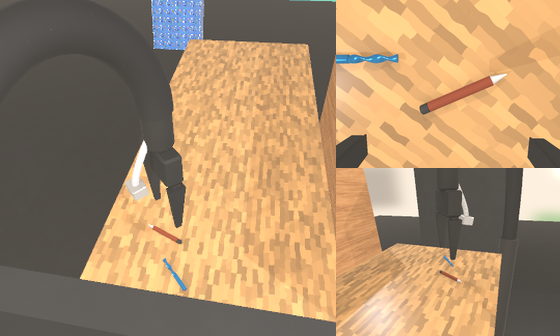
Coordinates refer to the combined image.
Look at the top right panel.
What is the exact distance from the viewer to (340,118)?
0.616 ft

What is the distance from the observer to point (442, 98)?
16.9 cm

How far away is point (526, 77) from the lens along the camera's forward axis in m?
0.170

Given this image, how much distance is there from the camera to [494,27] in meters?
0.157

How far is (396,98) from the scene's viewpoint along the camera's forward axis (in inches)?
7.07

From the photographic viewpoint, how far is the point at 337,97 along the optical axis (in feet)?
0.593

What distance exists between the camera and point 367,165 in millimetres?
204

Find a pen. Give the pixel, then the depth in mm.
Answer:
(460, 93), 166 mm

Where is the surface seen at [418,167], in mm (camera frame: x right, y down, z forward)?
(-35, 97, 203)

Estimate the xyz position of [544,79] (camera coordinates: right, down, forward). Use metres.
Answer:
(0.100, -0.006, 0.171)

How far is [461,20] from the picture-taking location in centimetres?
15.6
